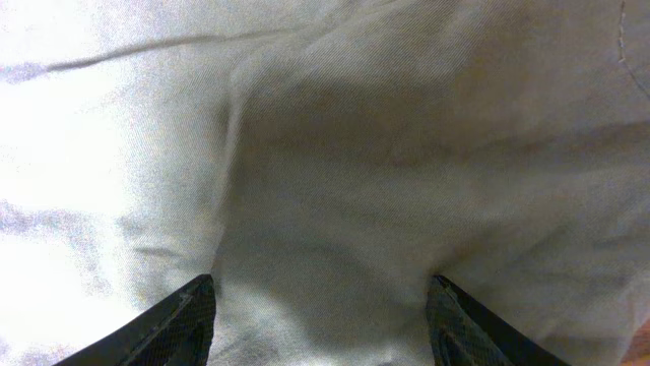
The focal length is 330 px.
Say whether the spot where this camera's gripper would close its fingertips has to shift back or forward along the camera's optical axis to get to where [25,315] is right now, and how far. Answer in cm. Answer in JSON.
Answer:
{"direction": "forward", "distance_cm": 2.1}

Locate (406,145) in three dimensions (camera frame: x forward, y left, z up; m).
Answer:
(0.093, -0.024, 0.010)

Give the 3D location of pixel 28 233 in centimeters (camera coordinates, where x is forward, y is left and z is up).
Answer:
(11.3, 10.1, -1.8)

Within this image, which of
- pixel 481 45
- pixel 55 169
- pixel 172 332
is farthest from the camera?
pixel 55 169

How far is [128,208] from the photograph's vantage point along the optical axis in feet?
0.351

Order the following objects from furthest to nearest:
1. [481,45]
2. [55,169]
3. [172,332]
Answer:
[55,169], [481,45], [172,332]

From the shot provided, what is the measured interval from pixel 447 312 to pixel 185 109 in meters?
0.093

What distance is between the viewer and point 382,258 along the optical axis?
3.82 inches

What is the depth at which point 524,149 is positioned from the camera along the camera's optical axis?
8.9 centimetres

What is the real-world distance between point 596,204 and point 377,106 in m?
0.065

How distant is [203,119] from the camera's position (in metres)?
0.101

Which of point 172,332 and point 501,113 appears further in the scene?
point 501,113

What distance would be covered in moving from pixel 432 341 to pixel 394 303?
0.046 ft

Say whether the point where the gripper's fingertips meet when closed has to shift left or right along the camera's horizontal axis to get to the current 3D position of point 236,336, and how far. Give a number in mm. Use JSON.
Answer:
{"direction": "left", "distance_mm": 28}

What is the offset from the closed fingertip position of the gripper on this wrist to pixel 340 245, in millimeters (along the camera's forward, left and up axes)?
(3, -6, 16)

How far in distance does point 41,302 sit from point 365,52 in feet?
0.452

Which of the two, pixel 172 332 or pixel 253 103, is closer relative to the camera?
pixel 172 332

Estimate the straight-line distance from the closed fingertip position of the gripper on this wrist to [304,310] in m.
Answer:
0.011

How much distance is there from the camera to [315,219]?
0.097 meters

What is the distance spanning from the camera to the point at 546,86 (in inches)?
3.43

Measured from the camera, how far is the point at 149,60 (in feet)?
0.332

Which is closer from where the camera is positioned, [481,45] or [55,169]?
[481,45]

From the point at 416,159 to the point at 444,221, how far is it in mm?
19

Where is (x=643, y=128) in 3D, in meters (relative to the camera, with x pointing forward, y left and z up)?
(0.085, -0.084, 0.014)

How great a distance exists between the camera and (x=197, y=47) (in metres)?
0.099

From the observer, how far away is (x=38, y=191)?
0.111 metres

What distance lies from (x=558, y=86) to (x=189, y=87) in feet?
0.342
